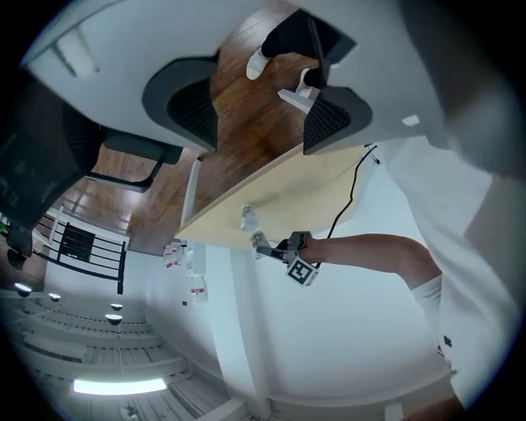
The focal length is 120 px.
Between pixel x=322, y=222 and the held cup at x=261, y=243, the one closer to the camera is the held cup at x=261, y=243.
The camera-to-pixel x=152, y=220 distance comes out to 1567 millimetres.
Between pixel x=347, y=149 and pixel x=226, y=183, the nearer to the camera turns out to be pixel x=347, y=149.
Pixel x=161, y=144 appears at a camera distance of 461 millimetres.
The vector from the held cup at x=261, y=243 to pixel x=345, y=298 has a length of 1045 millimetres.
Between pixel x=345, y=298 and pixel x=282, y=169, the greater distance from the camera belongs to pixel x=345, y=298.
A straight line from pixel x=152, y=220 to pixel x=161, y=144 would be 1709 millimetres long.
